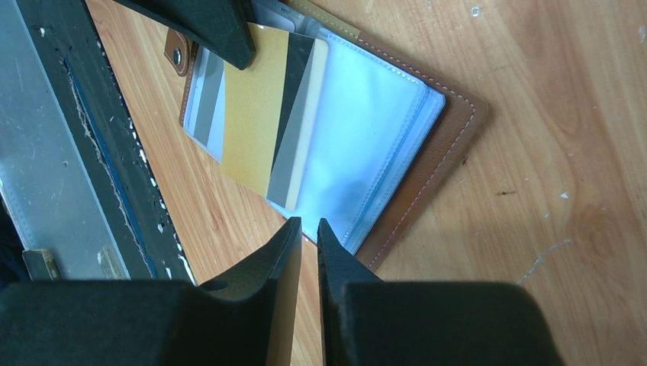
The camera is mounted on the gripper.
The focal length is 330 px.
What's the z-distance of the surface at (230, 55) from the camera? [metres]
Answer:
About 0.148 m.
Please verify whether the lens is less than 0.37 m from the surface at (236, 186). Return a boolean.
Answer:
True
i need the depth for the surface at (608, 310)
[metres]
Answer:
About 0.111 m.
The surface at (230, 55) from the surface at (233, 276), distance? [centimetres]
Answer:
About 10.7 cm.
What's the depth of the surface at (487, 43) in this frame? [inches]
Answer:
About 4.4 in.
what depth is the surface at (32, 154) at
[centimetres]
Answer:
About 43.3 cm.
